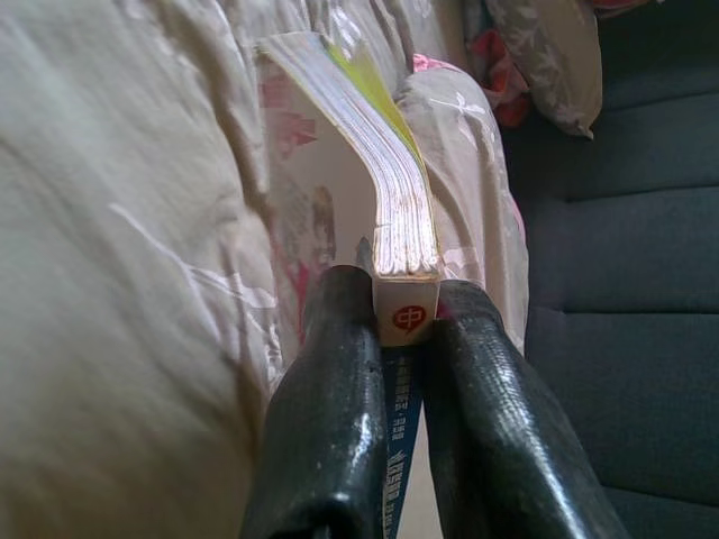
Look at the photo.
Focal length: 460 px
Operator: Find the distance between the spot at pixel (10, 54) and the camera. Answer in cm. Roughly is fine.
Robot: 17 centimetres.
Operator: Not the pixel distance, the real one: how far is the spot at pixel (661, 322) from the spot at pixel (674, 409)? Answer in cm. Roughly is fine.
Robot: 14 centimetres.
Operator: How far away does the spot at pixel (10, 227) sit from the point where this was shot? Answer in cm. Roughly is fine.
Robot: 16 centimetres.
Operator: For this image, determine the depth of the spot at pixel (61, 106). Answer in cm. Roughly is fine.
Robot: 18 centimetres.
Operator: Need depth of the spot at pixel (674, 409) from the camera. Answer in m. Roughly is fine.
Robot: 0.58 metres.
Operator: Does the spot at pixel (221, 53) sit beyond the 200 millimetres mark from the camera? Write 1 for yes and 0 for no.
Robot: 1
